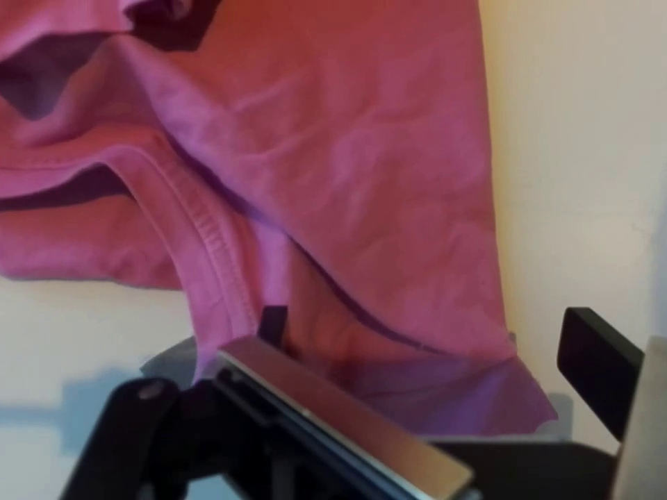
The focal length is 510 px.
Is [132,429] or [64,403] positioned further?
[64,403]

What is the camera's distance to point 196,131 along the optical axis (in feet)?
0.514

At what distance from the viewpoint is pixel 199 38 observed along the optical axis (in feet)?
0.549

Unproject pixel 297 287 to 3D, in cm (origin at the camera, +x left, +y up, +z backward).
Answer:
(1.2, -1.2, -16.4)

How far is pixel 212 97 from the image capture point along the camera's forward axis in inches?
6.17

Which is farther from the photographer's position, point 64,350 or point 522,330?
point 522,330

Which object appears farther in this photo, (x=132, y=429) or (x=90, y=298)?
(x=90, y=298)

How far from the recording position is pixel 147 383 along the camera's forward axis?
10.3 cm

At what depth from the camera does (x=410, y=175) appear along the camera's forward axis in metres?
0.173

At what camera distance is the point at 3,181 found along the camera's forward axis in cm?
15.9

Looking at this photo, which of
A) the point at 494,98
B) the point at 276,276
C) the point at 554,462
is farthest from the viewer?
the point at 494,98

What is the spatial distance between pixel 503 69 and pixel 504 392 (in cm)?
12.2

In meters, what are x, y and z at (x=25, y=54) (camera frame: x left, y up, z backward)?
(0.094, 0.060, -0.155)

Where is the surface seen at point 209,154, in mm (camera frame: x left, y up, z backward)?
(38, 30, -157)

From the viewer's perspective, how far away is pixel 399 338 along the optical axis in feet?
0.577

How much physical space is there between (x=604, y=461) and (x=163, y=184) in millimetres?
138

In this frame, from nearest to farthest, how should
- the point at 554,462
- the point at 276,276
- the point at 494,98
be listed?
the point at 554,462
the point at 276,276
the point at 494,98

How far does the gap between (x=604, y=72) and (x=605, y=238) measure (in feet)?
0.218

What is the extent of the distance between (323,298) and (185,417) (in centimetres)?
7.4

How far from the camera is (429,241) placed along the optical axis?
0.175m

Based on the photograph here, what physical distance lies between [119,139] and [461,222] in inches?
4.66

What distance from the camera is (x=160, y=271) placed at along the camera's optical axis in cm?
17.8

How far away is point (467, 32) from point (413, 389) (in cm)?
12.7
